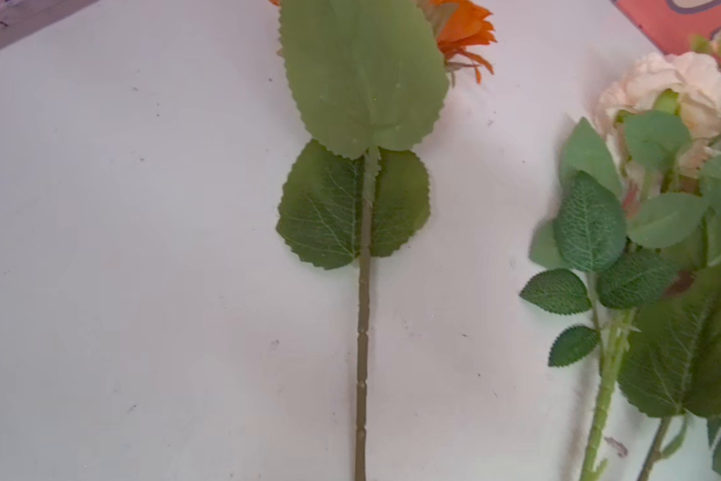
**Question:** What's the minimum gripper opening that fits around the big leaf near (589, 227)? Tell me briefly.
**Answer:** Looks like 1.5 inches.

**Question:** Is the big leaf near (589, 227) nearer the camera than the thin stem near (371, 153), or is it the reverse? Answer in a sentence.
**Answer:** The thin stem sits closer.

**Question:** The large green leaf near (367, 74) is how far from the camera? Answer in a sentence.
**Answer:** The large green leaf near (367, 74) sits about 7.1 inches away.

